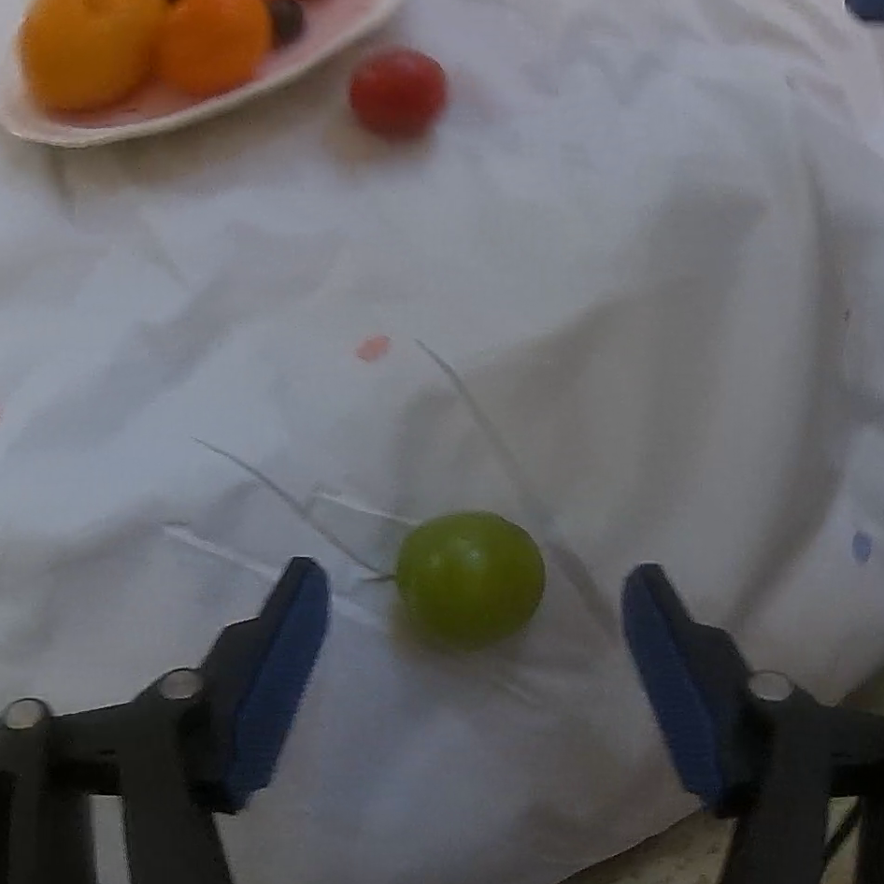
Width of the green grape @ (x=472, y=577) please. Tell me briefly.
Answer: Something like 1.2 in.
I want to know how far the small orange @ (x=218, y=29) is from the red cherry tomato @ (x=400, y=92). Answer in a sentence.
Answer: It's about 2.8 in.
